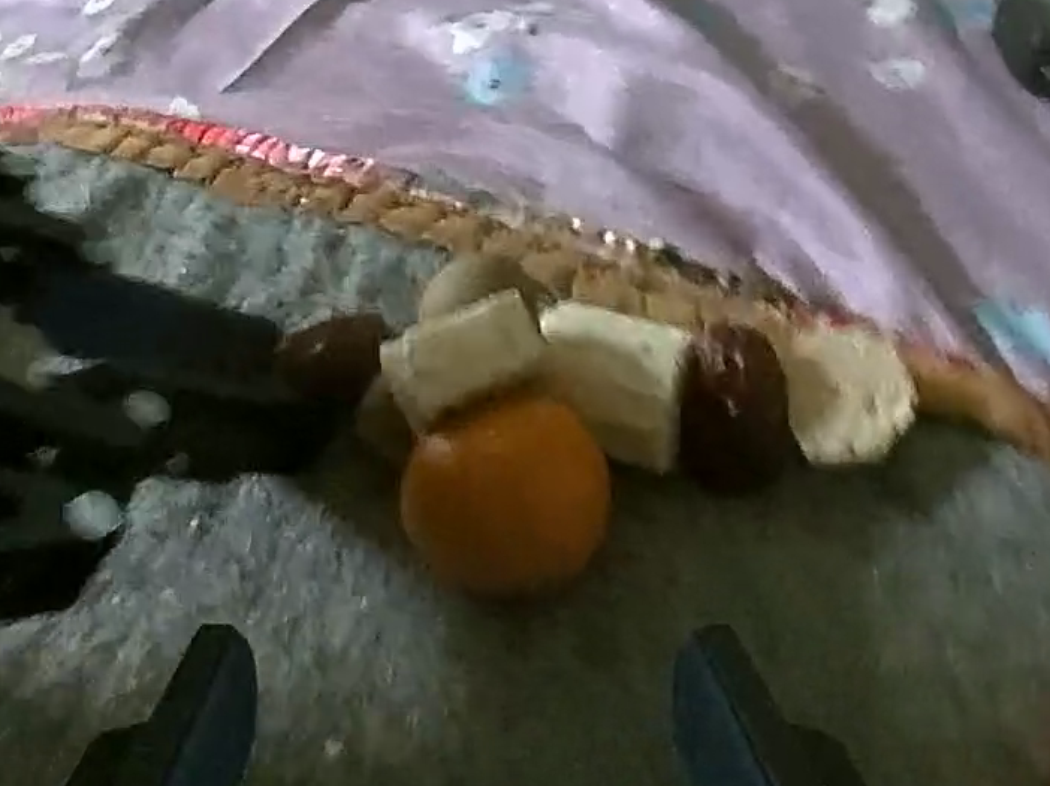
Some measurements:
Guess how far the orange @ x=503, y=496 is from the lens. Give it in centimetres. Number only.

14.3

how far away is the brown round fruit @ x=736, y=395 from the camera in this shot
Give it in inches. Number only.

6.1

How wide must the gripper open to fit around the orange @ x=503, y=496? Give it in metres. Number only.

0.034

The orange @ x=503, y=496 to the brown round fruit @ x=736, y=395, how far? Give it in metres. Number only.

0.046

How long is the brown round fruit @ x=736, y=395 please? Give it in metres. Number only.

0.030

